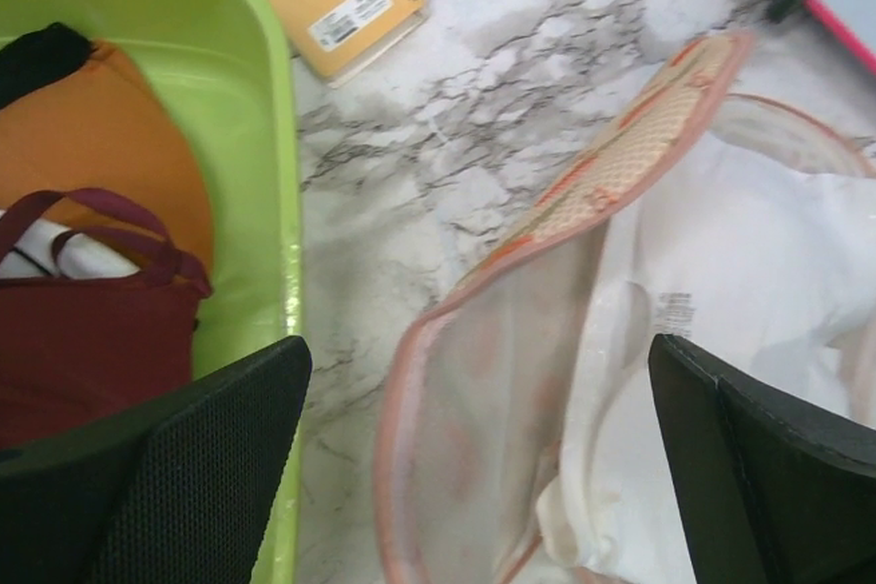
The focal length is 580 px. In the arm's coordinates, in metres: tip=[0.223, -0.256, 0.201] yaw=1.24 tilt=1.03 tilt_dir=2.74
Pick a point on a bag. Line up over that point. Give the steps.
Bag: pixel (58, 348)
Where the gripper would land: (455, 355)
Offset right in the image: about -0.177 m
Offset up in the image: about 0.003 m
Image right, in the arm's axes = (cos(yaw), sin(yaw)) = (cos(1.24), sin(1.24)) = (0.325, 0.946)
Image up, in the arm's axes = (-sin(yaw), cos(yaw)) = (-0.946, 0.325)
Move = offset right * image right + offset up * image up = -0.177 * (0.325, 0.946) + 0.003 * (-0.946, 0.325) = (-0.060, -0.166) m
Target = tip + move = (0.223, -0.256) + (-0.060, -0.166) = (0.163, -0.422) m
Distance to move = sqrt((-0.060)^2 + (-0.166)^2) = 0.177 m
Lined up before moving (within 0.02 m)? 0.177 >= 0.02, so no
